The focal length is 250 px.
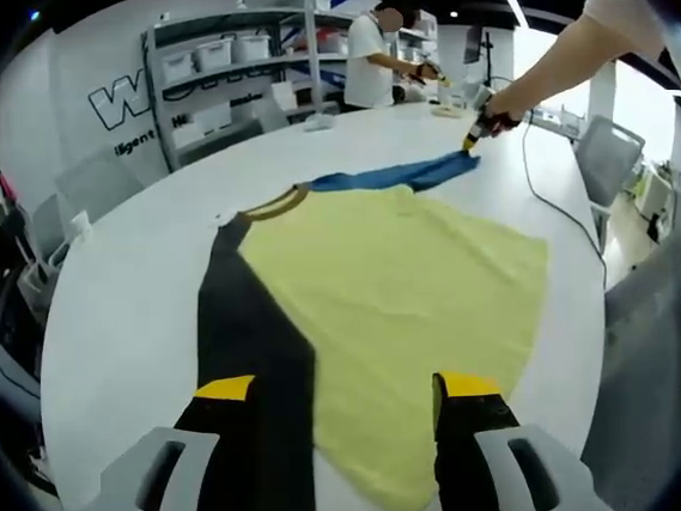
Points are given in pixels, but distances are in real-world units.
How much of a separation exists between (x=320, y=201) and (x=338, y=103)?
254.0 centimetres

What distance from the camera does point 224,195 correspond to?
1.638ft

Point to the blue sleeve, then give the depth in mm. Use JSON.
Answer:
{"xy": [393, 176], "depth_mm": 464}

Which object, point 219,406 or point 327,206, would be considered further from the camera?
point 327,206

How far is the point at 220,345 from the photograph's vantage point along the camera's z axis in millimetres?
209

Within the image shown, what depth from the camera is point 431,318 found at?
0.22m

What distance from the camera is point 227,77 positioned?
1.97 metres

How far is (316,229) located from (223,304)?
16.4 cm

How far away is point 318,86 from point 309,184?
7.508 feet

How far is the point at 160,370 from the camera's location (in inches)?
7.61

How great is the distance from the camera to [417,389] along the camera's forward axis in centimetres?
17.1

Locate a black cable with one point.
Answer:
[535,193]

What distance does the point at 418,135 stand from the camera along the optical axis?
0.75m

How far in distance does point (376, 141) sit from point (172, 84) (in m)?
1.72

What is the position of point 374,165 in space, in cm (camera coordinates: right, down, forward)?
(7.3, -19.9, 53.5)

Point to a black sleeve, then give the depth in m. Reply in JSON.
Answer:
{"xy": [243, 334], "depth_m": 0.216}

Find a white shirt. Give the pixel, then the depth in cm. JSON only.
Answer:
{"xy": [366, 83], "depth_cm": 129.9}

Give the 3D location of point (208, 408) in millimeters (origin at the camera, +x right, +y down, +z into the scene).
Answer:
(-50, 56, 72)

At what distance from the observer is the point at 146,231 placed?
1.419 ft

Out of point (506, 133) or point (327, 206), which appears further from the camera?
point (506, 133)

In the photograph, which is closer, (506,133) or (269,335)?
(269,335)
